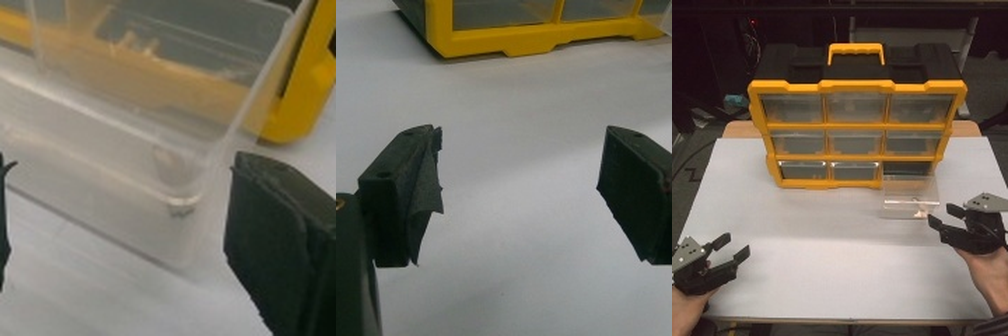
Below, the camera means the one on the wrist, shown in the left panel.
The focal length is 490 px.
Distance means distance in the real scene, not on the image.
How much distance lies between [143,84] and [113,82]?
0.02m

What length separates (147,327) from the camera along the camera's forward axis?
0.20 metres

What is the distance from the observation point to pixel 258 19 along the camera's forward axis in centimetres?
18.3

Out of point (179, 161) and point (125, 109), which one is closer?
point (179, 161)

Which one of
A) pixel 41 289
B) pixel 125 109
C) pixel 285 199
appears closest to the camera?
pixel 285 199

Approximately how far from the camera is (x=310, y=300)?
8.3cm

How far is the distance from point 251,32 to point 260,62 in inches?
0.54

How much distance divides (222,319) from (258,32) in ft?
0.37

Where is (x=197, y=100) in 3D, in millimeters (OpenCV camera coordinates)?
(12, -31, 235)

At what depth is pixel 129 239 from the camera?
0.721 ft

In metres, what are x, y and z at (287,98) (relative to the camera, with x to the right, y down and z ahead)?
(0.051, -0.031, 0.231)

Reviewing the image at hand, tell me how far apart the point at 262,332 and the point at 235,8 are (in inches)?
4.94

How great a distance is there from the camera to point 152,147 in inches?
5.20

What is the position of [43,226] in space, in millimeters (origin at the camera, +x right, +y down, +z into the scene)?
(-58, 28, 223)

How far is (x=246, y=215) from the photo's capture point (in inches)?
3.94

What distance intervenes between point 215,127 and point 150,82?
39mm

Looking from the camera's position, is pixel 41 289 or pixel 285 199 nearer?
pixel 285 199

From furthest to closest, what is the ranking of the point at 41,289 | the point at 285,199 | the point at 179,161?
the point at 41,289, the point at 179,161, the point at 285,199

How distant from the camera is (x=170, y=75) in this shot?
22.9 cm

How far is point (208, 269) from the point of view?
21.9 centimetres

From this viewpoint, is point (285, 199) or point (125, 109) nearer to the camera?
point (285, 199)

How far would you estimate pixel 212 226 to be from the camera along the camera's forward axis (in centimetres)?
23.3

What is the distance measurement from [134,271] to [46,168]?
0.06 m
